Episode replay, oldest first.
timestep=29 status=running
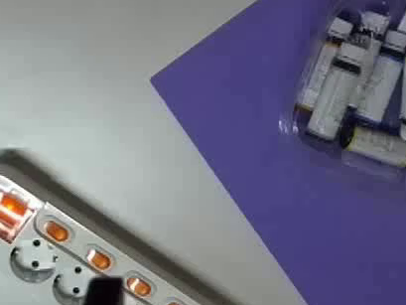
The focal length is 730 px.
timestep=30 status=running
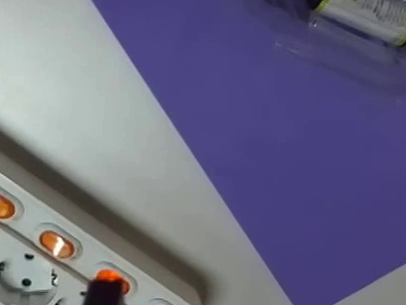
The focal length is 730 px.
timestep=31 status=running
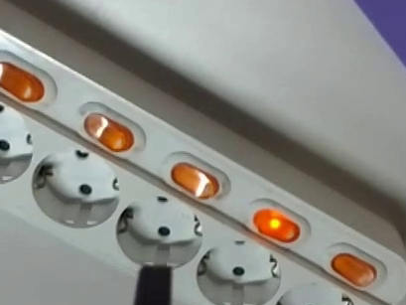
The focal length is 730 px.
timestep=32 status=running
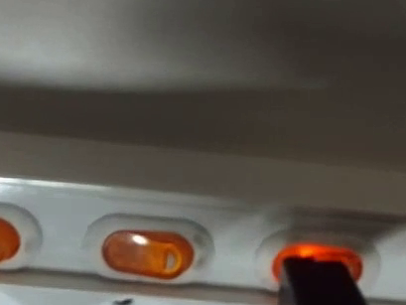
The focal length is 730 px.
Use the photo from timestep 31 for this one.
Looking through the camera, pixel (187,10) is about 319 mm away.
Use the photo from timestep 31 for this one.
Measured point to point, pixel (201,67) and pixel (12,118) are 86 mm apart.
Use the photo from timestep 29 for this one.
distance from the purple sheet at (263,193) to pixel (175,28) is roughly 159 mm
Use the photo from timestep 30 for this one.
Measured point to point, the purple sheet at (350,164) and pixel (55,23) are 200 mm apart.
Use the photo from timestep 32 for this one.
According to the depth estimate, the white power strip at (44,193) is 169 mm from the camera.
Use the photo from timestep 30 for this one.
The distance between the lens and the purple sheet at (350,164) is 467 mm.
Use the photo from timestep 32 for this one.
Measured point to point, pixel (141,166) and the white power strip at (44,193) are 27 mm apart.
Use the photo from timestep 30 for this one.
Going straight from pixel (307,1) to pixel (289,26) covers 19 mm.
